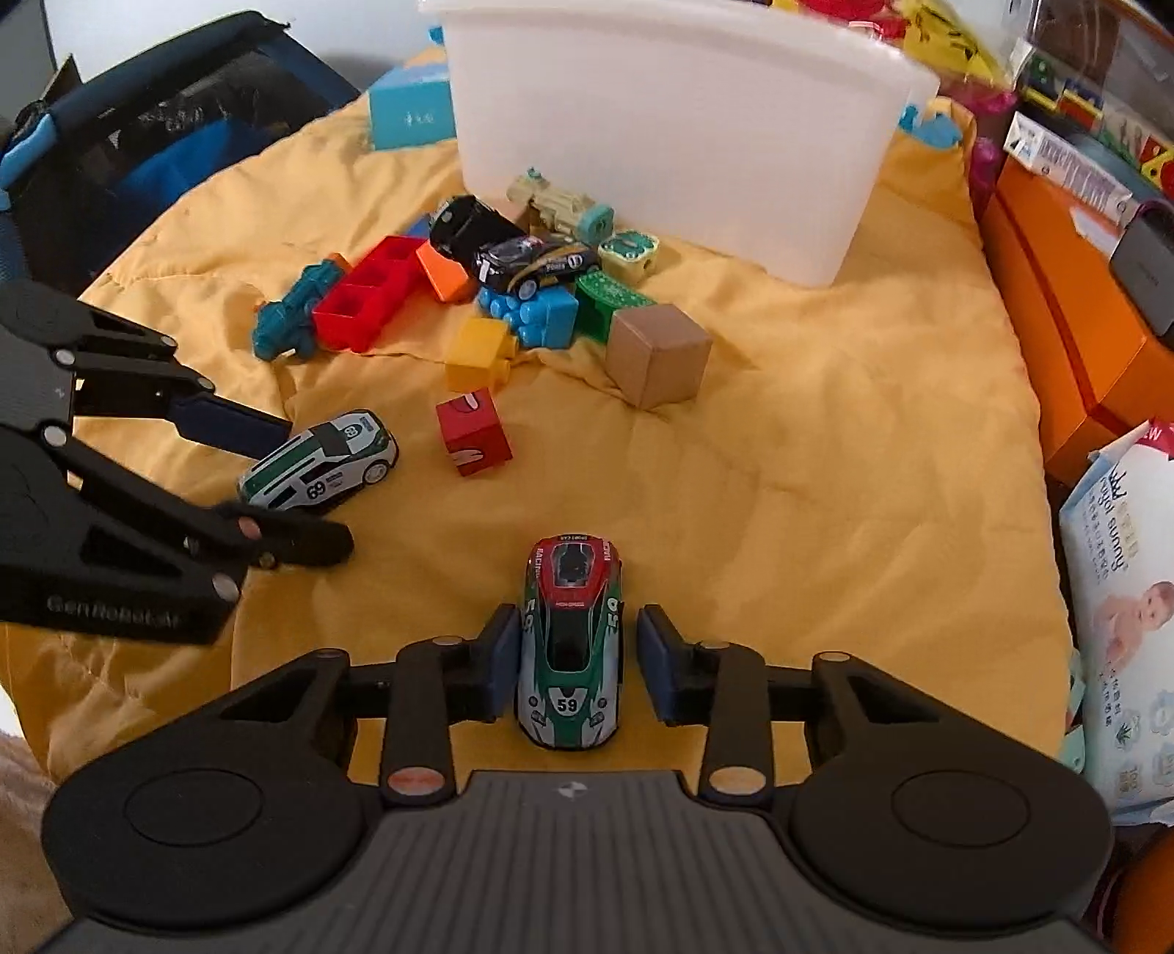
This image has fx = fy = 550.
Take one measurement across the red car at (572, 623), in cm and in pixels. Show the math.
Actual size ~ 6.0 cm
Opposite edges: (564, 749), (578, 534)
Size in pixels = sqrt((578 - 564)**2 + (749 - 534)**2) = 215 px
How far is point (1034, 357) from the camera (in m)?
0.239
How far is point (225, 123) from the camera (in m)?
0.498
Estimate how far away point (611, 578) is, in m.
0.146
